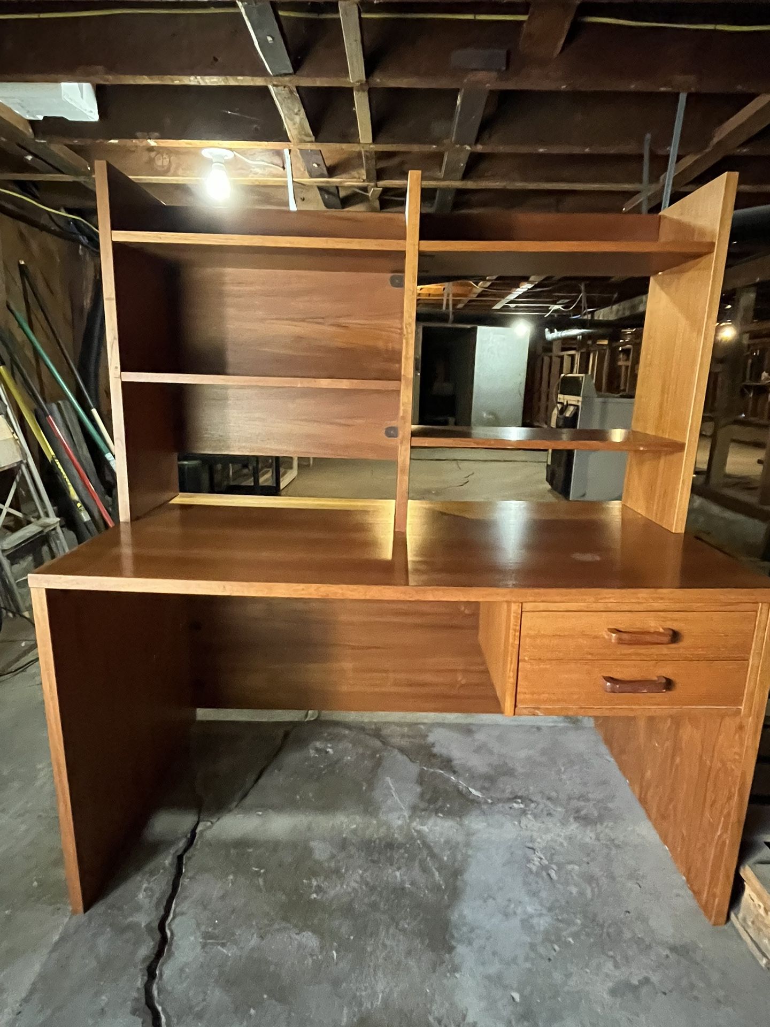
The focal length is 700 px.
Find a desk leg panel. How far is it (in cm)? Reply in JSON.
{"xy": [109, 718], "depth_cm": 155.9}
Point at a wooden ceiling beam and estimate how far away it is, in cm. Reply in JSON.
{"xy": [405, 121], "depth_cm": 226.1}
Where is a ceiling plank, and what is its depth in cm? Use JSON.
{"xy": [460, 142], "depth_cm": 227.4}
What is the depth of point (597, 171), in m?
2.630
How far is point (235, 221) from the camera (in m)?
1.624
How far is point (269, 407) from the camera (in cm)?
180.0
